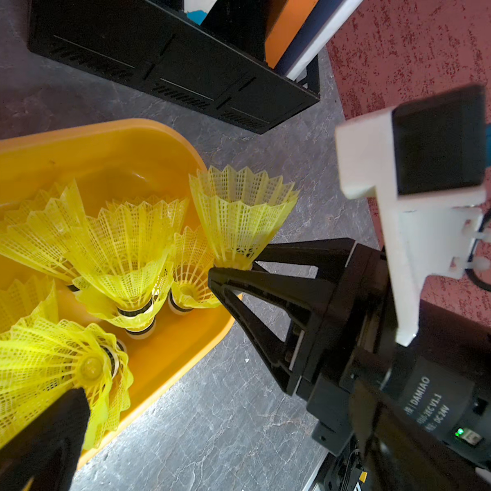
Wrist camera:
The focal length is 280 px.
depth reading for the shuttlecock near column 244, row 203 (millimeters): 152
left-right and up-down from the tool axis to the shuttlecock near column 244, row 203 (millimeters; use signs: + is right and down): (+13, -38)
